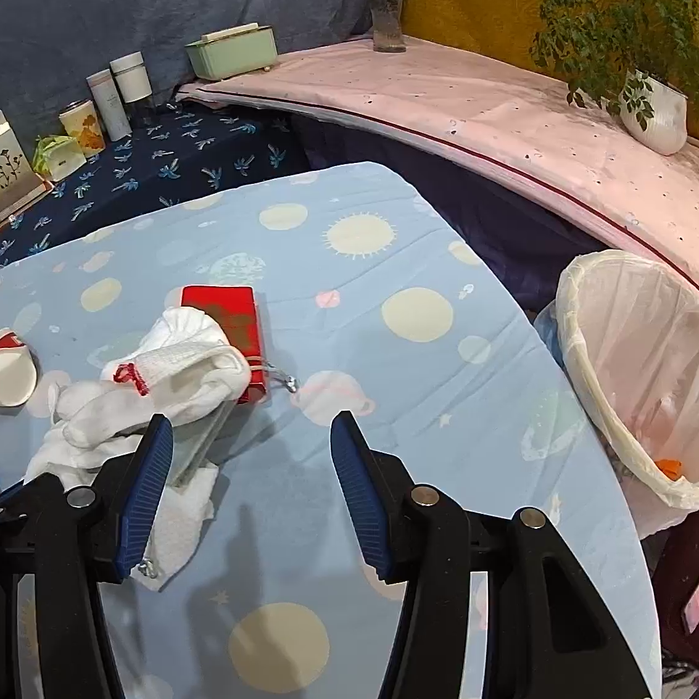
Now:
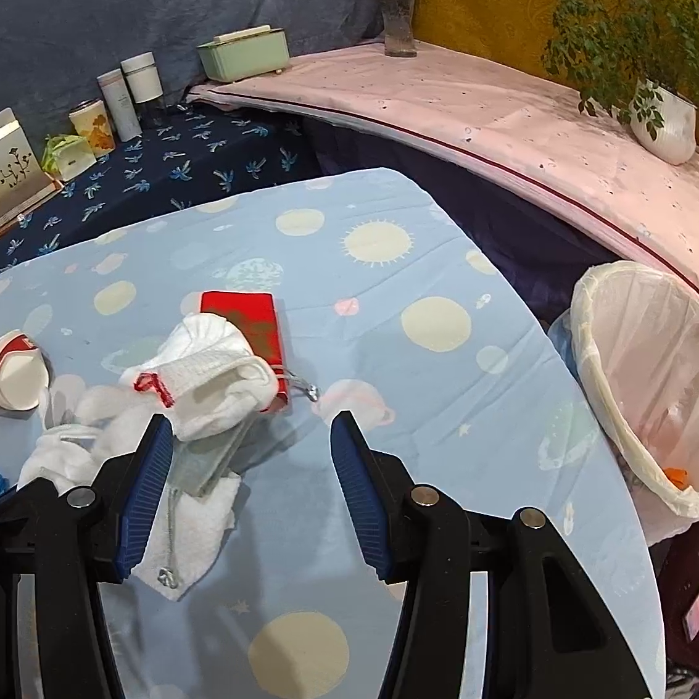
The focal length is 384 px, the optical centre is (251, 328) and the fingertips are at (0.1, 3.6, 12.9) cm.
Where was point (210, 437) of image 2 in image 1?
[184, 425]
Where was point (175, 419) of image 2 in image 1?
[151, 408]
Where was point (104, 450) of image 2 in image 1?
[89, 445]
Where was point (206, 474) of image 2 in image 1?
[183, 463]
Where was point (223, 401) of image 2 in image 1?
[197, 391]
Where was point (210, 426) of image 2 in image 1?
[183, 413]
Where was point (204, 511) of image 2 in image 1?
[183, 501]
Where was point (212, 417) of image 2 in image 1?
[185, 405]
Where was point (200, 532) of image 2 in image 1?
[180, 522]
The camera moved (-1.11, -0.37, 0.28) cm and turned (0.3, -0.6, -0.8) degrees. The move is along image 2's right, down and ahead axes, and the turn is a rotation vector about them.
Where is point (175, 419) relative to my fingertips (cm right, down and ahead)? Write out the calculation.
Same point in image 1: (151, 408)
Lens distortion: small
Without the rotation = (151, 408) rotated by (-0.3, 0.6, 0.8) degrees = (154, 409)
Parallax in x = 154 - 175 = -21 px
Pixels from centre = 154 - 251 = -97 px
Depth = (focal length · move right - pixels from centre · move ahead) / parallax = (384 · (-1.11) - (-97) · 0.28) / (-21) = (-426.24 - (-27.16)) / (-21) = -399.08 / (-21) = 19.0 cm
Right of the camera ≈ -3.9 cm
Down from the camera ≈ 4.6 cm
From the fingertips = (right, down, depth) - fingertips = (-3.9, 4.6, 19.0) - (0.1, 3.6, 12.9) = (-4.0, 1.0, 6.1) cm
Between the fingers? no
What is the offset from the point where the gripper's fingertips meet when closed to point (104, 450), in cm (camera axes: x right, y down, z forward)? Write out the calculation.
Same point in image 1: (89, 445)
Lens distortion: too large to triangulate
Depth by eye ≈ 18.4 cm
Right of the camera ≈ -7.7 cm
Down from the camera ≈ 6.4 cm
From the fingertips = (right, down, depth) - fingertips = (-7.7, 6.4, 18.4) - (0.1, 3.6, 12.9) = (-7.8, 2.8, 5.5) cm
Between the fingers? no
